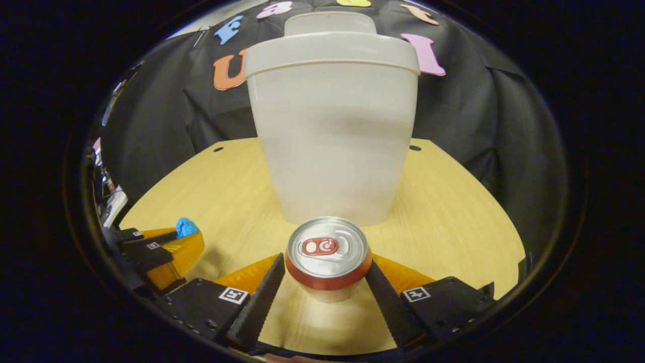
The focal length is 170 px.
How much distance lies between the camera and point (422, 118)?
55.0 centimetres

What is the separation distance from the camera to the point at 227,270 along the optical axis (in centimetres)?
17.2

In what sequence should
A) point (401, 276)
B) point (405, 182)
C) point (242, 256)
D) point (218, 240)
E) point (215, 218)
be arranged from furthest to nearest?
point (405, 182) → point (215, 218) → point (218, 240) → point (242, 256) → point (401, 276)

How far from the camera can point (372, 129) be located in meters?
0.150

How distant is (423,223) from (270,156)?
0.266 meters

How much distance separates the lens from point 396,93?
0.121 metres

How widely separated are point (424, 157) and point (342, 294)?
515 mm

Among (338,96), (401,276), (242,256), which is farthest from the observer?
(242,256)

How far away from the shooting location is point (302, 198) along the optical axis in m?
0.218

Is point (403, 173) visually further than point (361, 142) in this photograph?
Yes

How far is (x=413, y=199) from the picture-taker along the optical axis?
0.289 metres

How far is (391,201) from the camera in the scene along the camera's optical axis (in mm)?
220

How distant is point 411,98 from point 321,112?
0.098m

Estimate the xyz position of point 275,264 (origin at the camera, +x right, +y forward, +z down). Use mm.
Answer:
(-41, 118, 75)

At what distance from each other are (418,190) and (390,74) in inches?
11.10

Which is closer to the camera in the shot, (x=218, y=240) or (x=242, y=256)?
(x=242, y=256)

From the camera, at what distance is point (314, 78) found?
0.388 feet

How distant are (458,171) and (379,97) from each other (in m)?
0.438

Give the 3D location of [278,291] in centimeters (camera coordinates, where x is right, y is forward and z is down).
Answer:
(-5.6, 15.5, 14.9)

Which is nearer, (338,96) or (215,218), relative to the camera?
(338,96)

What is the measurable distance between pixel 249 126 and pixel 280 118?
2.353 ft

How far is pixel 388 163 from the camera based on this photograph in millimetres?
175

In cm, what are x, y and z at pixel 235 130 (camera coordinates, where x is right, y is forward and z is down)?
(-48.7, 73.8, -35.1)
